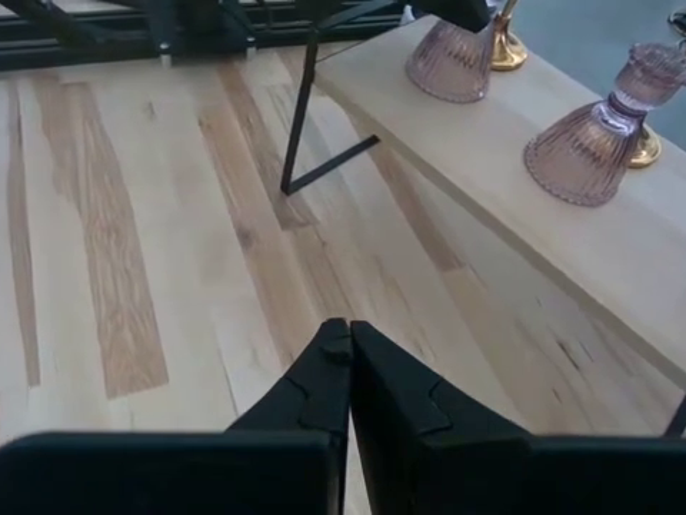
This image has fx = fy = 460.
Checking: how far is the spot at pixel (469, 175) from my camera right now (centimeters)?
The camera is 33.1 cm from the spot at pixel (469, 175).
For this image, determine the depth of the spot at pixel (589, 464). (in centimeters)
Depth: 3.7 cm.
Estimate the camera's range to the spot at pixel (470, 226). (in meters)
Around 0.508 m.
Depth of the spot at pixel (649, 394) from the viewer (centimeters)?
I'd estimate 44.2 cm.
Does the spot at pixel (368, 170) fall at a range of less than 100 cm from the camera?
yes
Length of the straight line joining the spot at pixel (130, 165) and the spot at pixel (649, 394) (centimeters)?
Straight line: 54.2 cm.
